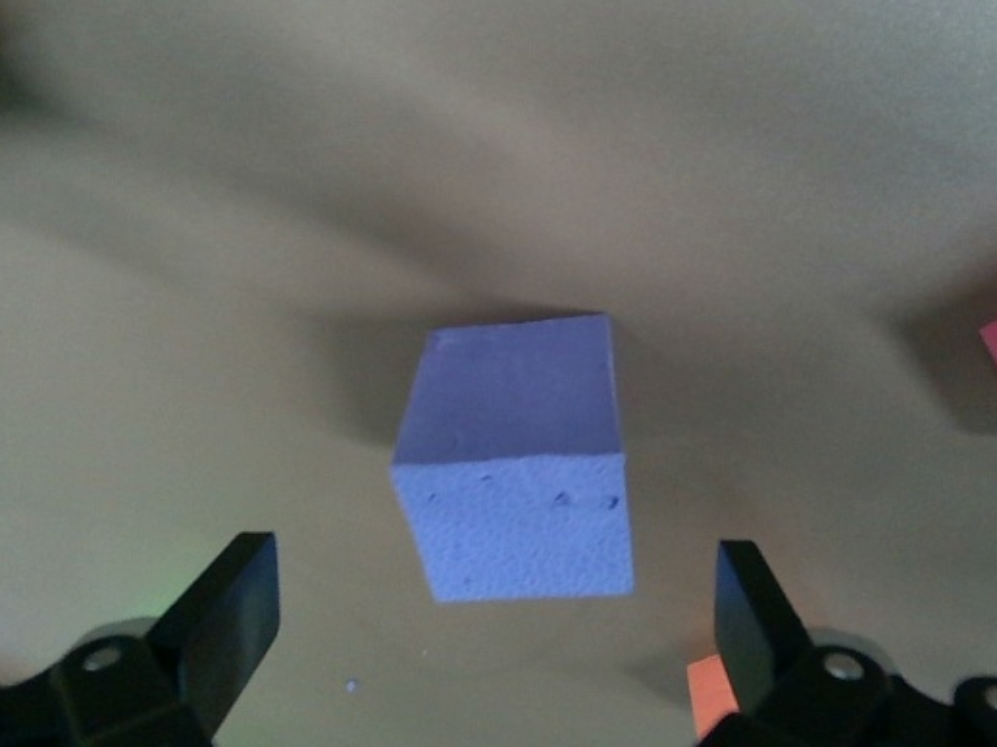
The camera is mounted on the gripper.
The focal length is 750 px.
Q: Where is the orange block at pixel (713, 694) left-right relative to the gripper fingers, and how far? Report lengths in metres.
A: right: 0.086 m
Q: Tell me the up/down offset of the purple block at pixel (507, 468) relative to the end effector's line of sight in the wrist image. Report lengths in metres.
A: up: 0.014 m
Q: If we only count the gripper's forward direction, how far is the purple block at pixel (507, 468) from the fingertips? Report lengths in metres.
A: around 0.031 m
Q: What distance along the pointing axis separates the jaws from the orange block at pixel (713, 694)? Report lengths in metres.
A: around 0.159 m
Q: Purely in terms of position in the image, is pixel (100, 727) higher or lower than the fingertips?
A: lower
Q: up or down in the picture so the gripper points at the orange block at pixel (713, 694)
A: down
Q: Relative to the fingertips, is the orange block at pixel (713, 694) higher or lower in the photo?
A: lower
